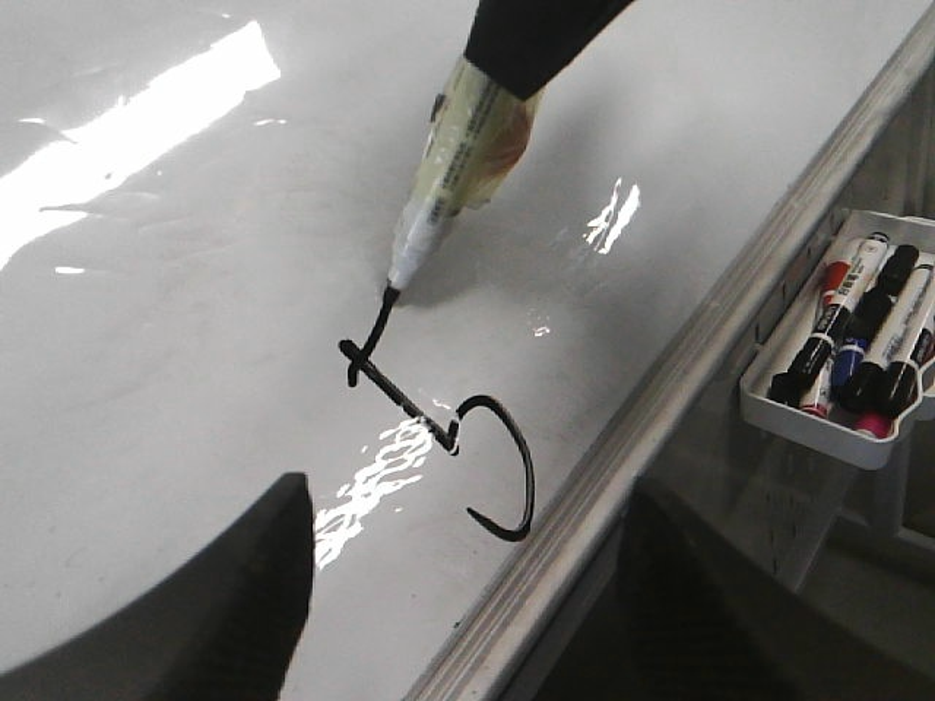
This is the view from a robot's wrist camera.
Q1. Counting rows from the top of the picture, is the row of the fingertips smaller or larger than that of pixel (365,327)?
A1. The row number is larger for the fingertips.

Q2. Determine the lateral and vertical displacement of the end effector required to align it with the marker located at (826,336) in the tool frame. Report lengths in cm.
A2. You'd move 22 centimeters right and 9 centimeters down.

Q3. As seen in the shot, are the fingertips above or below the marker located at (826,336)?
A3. The fingertips appear below the marker located at (826,336) in the shot.

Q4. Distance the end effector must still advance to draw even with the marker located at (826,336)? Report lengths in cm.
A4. About 31 centimeters along the axis.

